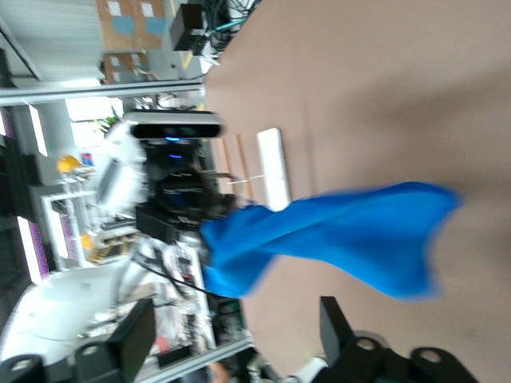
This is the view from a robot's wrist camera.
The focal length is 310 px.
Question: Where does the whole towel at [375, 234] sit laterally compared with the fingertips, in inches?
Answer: right 5.0 in

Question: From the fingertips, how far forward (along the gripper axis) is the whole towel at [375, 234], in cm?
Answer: approx. 13.3 cm

